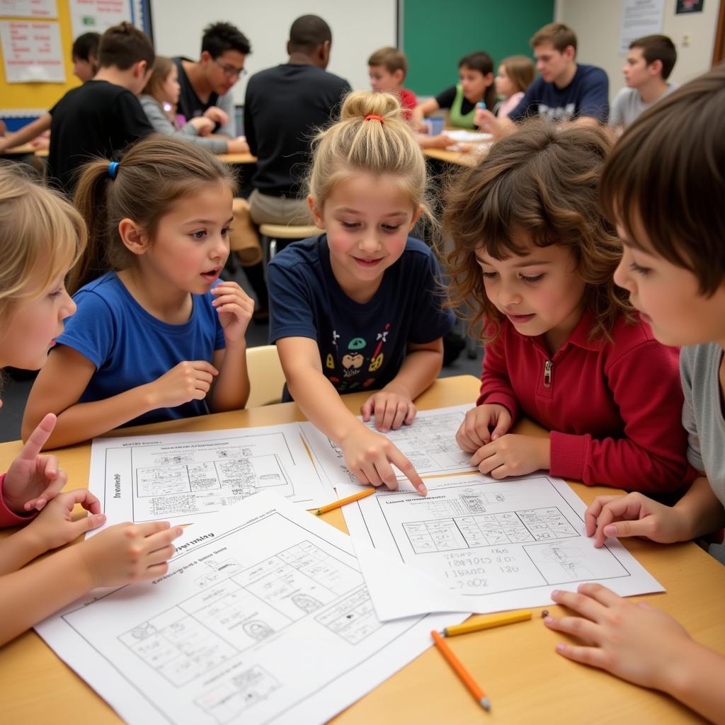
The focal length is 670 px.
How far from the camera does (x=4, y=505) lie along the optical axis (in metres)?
0.85

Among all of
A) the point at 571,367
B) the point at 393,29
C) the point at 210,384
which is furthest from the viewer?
the point at 393,29

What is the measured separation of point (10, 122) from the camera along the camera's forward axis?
15.0ft

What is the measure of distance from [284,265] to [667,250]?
33.3 inches

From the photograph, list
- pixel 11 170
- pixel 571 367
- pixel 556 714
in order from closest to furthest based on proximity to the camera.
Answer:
pixel 556 714 < pixel 11 170 < pixel 571 367

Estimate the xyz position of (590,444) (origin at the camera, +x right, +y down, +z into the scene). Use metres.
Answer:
(0.34, 0.12, 0.99)

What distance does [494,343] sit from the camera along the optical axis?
1250 mm

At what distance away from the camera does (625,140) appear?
675mm

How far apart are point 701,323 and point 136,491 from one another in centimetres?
75

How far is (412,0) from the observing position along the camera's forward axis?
19.1 feet

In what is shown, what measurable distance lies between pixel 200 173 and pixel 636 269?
84 cm

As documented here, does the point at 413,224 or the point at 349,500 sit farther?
the point at 413,224

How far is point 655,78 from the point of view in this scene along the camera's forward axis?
4094 millimetres

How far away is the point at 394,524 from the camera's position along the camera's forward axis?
86cm

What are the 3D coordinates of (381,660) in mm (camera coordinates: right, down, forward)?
(19, 288, 645)

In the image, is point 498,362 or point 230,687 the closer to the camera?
point 230,687

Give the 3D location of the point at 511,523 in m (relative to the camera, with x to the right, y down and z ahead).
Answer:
(0.20, 0.21, 0.87)

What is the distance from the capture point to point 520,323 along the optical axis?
3.49 feet

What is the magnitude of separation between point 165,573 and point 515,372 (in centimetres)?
71

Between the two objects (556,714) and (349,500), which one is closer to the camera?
(556,714)

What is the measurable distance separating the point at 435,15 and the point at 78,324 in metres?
5.81

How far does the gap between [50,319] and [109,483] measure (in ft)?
0.82

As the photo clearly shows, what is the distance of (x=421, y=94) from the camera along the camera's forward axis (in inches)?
244
